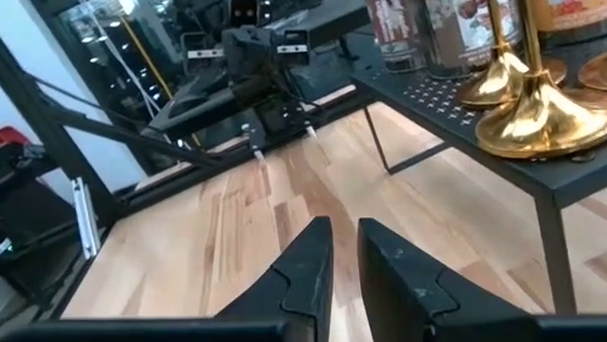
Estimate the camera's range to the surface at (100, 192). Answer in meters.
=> About 0.753 meters
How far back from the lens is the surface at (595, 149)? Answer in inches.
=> About 6.6 inches
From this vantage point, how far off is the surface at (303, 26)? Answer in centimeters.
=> About 107.4 centimeters
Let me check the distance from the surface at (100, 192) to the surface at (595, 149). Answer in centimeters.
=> About 77.9 centimeters
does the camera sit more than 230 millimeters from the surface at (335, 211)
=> Yep
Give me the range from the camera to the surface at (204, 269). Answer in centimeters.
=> About 48.8 centimeters
